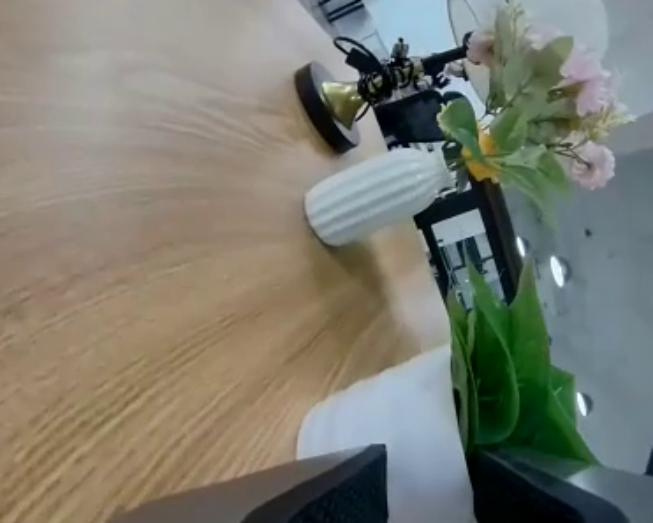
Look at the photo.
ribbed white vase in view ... Yes.
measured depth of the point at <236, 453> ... 0.106 m.
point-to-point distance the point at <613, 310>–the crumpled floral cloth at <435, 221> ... Crumpled floral cloth not found.
